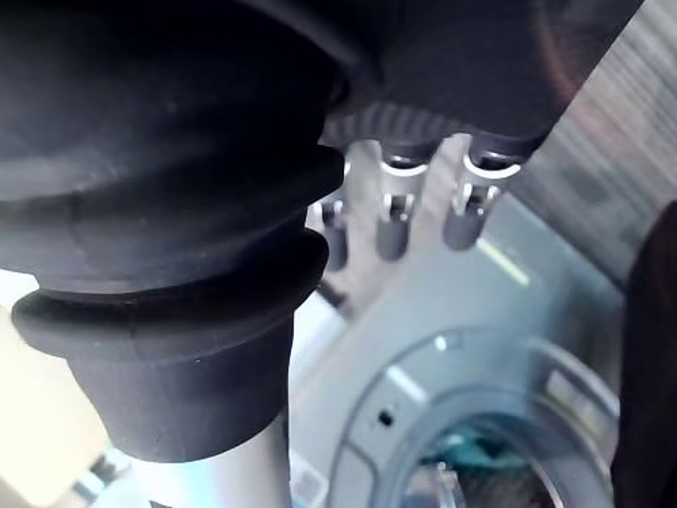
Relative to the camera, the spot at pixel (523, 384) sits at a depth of 53.9 cm.
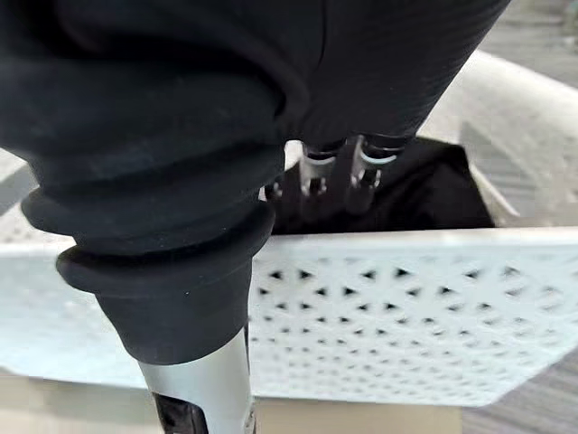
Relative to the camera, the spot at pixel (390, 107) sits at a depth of 7.7 cm.
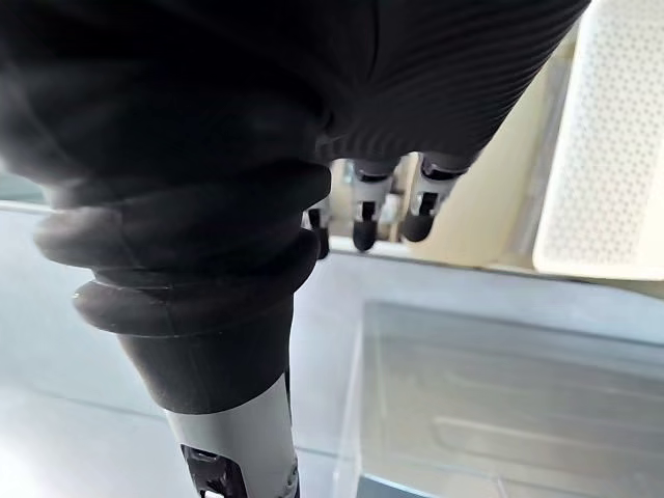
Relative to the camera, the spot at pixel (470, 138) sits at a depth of 8.6 cm.
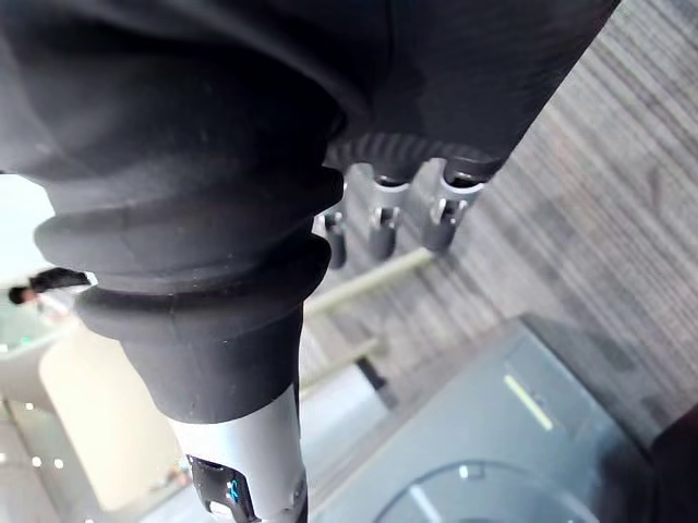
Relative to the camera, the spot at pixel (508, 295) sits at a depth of 63.4 cm.
